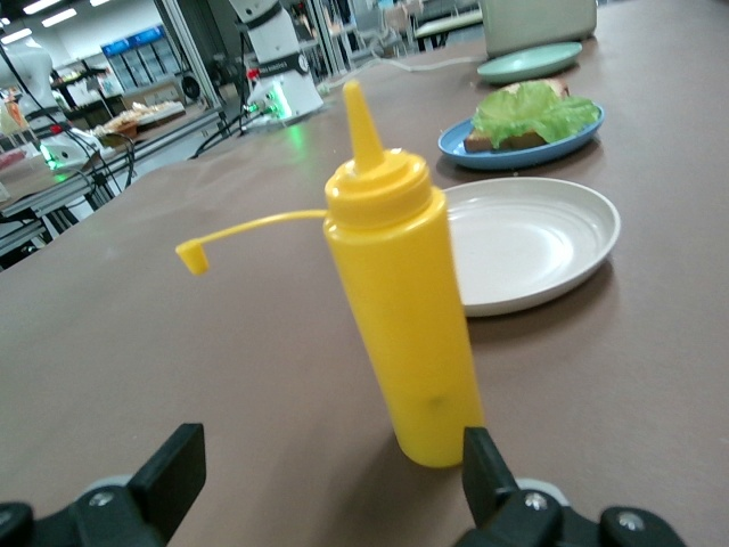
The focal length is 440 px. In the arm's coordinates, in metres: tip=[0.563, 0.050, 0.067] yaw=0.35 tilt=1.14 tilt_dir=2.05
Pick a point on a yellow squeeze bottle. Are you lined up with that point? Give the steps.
Yellow squeeze bottle: pixel (385, 219)
Where the gripper would land if it went straight down: (386, 530)
Error right in the image ≈ 0.037 m
Error up in the image ≈ 0.027 m
Image right, in the arm's axes = (cos(yaw), sin(yaw)) = (cos(0.35), sin(0.35)) = (0.939, 0.343)
Image up, in the arm's axes = (-sin(yaw), cos(yaw)) = (-0.343, 0.939)
Move = error right × image right + error up × image up = 0.037 × (0.939, 0.343) + 0.027 × (-0.343, 0.939) = (0.025, 0.038) m
Target = tip + move = (0.563, 0.050) + (0.025, 0.038) = (0.588, 0.088) m
Distance to move = √(0.025² + 0.038²) = 0.045 m
Lined up (within 0.02 m)? 0.045 ≥ 0.02, so no
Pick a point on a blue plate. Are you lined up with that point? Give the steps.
Blue plate: pixel (494, 160)
Where the gripper would land if it went straight down: (386, 530)
Error right in the image ≈ 0.149 m
Error up in the image ≈ 0.375 m
Image right, in the arm's axes = (cos(yaw), sin(yaw)) = (cos(0.35), sin(0.35)) = (0.939, 0.343)
Image up, in the arm's axes = (-sin(yaw), cos(yaw)) = (-0.343, 0.939)
Move = error right × image right + error up × image up = 0.149 × (0.939, 0.343) + 0.375 × (-0.343, 0.939) = (0.011, 0.403) m
Target = tip + move = (0.563, 0.050) + (0.011, 0.403) = (0.574, 0.453) m
Distance to move = √(0.011² + 0.403²) = 0.403 m
Lined up (within 0.02 m)? 0.403 ≥ 0.02, so no
